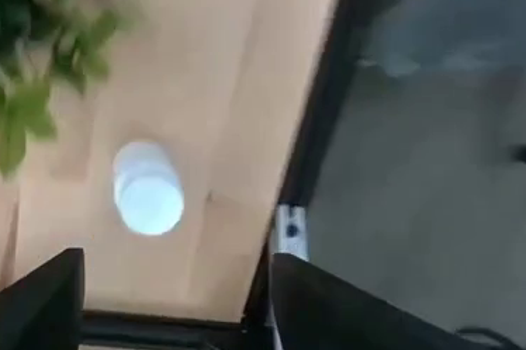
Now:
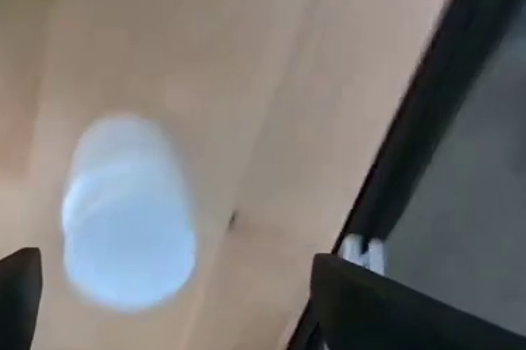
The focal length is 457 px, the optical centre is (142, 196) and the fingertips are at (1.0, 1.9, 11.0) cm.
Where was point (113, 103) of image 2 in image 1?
[135, 133]
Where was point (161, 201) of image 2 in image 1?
[166, 182]
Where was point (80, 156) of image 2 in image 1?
[118, 164]
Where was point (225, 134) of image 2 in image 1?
[199, 147]
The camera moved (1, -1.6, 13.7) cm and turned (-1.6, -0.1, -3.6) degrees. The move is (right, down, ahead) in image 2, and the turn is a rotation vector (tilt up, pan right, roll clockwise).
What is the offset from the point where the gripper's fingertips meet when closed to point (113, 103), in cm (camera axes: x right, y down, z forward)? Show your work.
Same point in image 1: (135, 133)
Lens distortion: small
Corrected for the turn = (135, 133) rotated by (1.6, 0.1, 3.6) degrees = (140, 120)
Disparity in x = 140 − 113 = 27 px
Pixels from centre = 140 − 142 = -2 px
Depth = (focal length × move right − pixels from centre × move ahead) ÷ disparity = (457 × 1 − (-2) × 13.7) ÷ 27 = (457 − (-27.4)) ÷ 27 = 484.4 ÷ 27 = 17.9 cm
Right of the camera = (x − centre x) × depth ÷ focal length = (113 − 142) × 17.9 ÷ 457 = -1.1 cm
Down from the camera = (y − centre y) × depth ÷ focal length = (103 − 196) × 17.9 ÷ 457 = -3.6 cm
Offset = (right, down, depth) − fingertips = (-1.1, -3.6, 17.9) − (1.0, 1.9, 11.0) = (-2.1, -5.5, 6.9) cm
Between the fingers? no
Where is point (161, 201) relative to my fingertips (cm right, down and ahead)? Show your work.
Same point in image 1: (166, 182)
Lens distortion: small
Corrected for the turn = (166, 182) rotated by (1.6, 0.1, 3.6) degrees = (168, 171)
Disparity in y = 171 − 201 = -30 px
Pixels from centre = 171 − 196 = -25 px
Depth = (focal length × move down − pixels from centre × move ahead) ÷ disparity = (457 × (-1.6) − (-25) × 13.7) ÷ (-30) = (-731.2 − (-342.5)) ÷ (-30) = -388.7 ÷ (-30) = 13.0 cm
Right of the camera = (x − centre x) × depth ÷ focal length = (161 − 142) × 13.0 ÷ 457 = 0.5 cm
Down from the camera = (y − centre y) × depth ÷ focal length = (201 − 196) × 13.0 ÷ 457 = 0.1 cm
Offset = (right, down, depth) − fingertips = (0.5, 0.1, 13.0) − (1.0, 1.9, 11.0) = (-0.5, -1.8, 2.0) cm
Between the fingers? no
